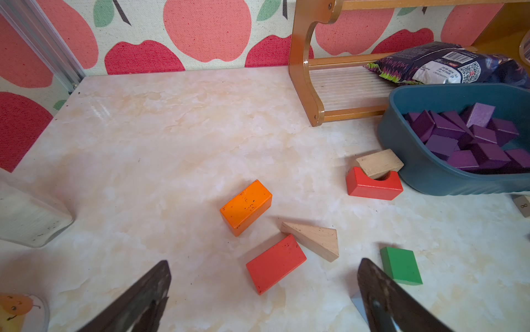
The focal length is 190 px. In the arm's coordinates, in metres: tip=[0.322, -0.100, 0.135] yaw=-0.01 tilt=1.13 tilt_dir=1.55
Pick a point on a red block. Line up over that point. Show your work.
Red block: at (275, 262)
Where the gripper would land: (259, 290)
Gap right in the picture ≈ 0.017 m
Gap up in the picture ≈ 0.023 m
Picture right, in the arm's axes = (cos(yaw), sin(yaw)) = (cos(-0.01), sin(-0.01)) = (1.000, -0.010)
Picture up, in the arm's axes = (-sin(yaw), cos(yaw)) = (0.010, 1.000)
Move = gap right × picture right + gap up × picture up = 0.017 × (1.000, -0.010) + 0.023 × (0.010, 1.000) = (0.017, 0.023) m
Goal = tip + move = (0.322, -0.100) + (0.017, 0.023) = (0.339, -0.077) m
Distance to move = √(0.017² + 0.023²) = 0.029 m
Already lined up (within 0.02 m)? 0.029 ≥ 0.02, so no
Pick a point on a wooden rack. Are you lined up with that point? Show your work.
Wooden rack: at (299, 71)
Where the gripper would land: (259, 290)
Gap right in the picture ≈ 0.077 m
Gap up in the picture ≈ 0.338 m
Picture right, in the arm's axes = (cos(yaw), sin(yaw)) = (cos(-0.01), sin(-0.01)) = (1.000, -0.010)
Picture up, in the arm's axes = (-sin(yaw), cos(yaw)) = (0.010, 1.000)
Move = gap right × picture right + gap up × picture up = 0.077 × (1.000, -0.010) + 0.338 × (0.010, 1.000) = (0.080, 0.337) m
Goal = tip + move = (0.322, -0.100) + (0.080, 0.337) = (0.402, 0.237) m
Distance to move = √(0.080² + 0.337²) = 0.346 m
Lined up (within 0.02 m)? 0.346 ≥ 0.02, so no
